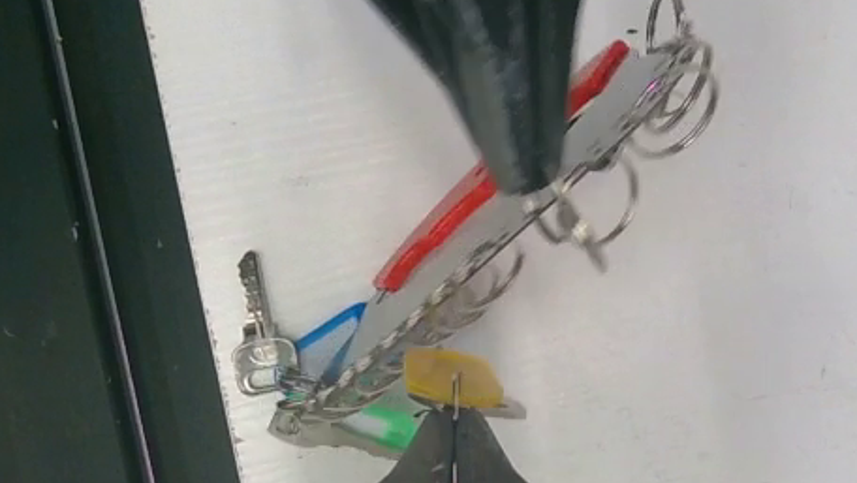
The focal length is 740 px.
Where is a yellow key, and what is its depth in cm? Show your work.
Pixel: (431, 369)
Edge pixels: (405, 371), (500, 384)
Span in pixels = √((500 − 405)² + (384 − 371)²) = 96 px
Actual span ≈ 2.1 cm
Distance from the camera = focal length × actual span / span in pixels = 740 × 2.1 / 96 = 16.2 cm
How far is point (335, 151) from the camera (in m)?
0.27
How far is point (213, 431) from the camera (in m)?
0.27
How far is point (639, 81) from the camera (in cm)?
17.3
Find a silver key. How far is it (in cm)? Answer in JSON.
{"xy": [264, 356], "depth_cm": 26.8}
